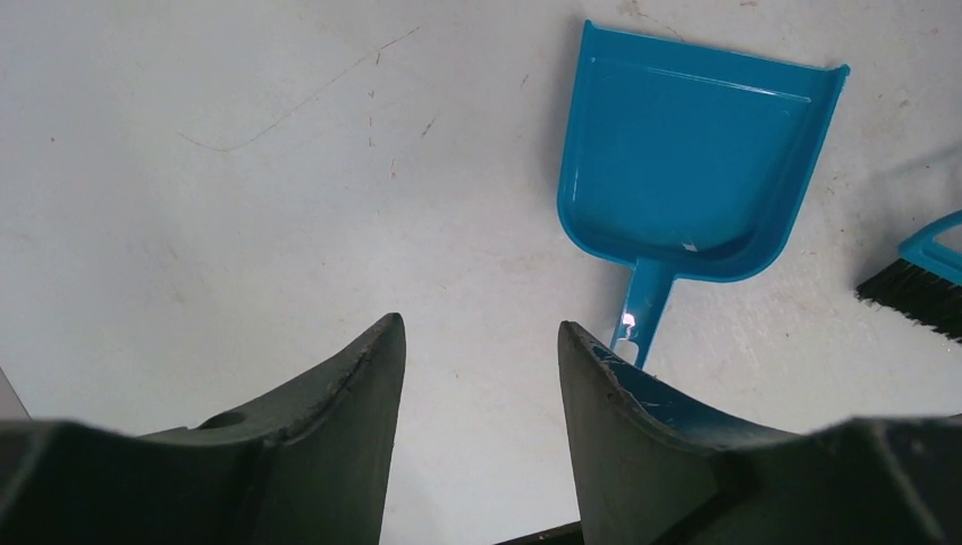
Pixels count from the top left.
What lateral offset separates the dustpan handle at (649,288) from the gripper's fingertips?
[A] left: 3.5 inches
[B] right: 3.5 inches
[B]
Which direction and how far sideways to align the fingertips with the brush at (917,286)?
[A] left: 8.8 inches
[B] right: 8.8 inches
[B]
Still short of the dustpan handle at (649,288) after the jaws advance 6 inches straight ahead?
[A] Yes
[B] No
[B]
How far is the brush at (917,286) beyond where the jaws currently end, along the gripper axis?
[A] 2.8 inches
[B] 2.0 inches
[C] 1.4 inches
[A]
